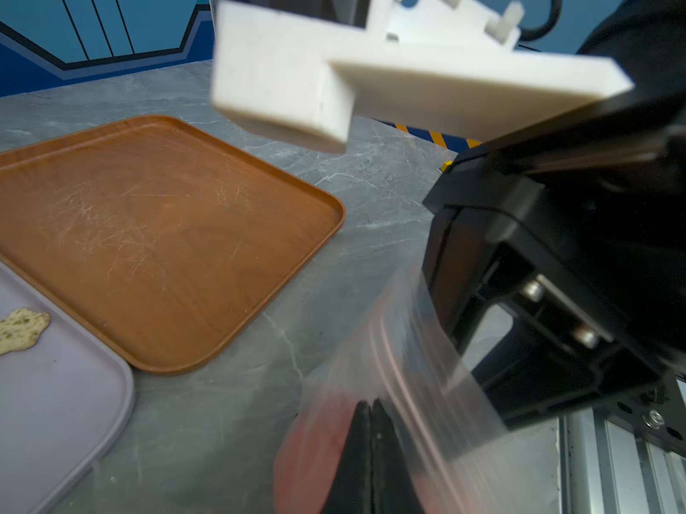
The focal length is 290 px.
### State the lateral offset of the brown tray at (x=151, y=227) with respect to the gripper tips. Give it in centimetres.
20.1 cm left

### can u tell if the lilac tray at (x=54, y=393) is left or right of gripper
left

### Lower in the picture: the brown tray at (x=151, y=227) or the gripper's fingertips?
the gripper's fingertips

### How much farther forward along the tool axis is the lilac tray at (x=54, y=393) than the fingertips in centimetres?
about 5.2 cm

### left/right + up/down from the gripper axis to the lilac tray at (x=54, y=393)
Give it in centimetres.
18.4 cm left and 5.6 cm down

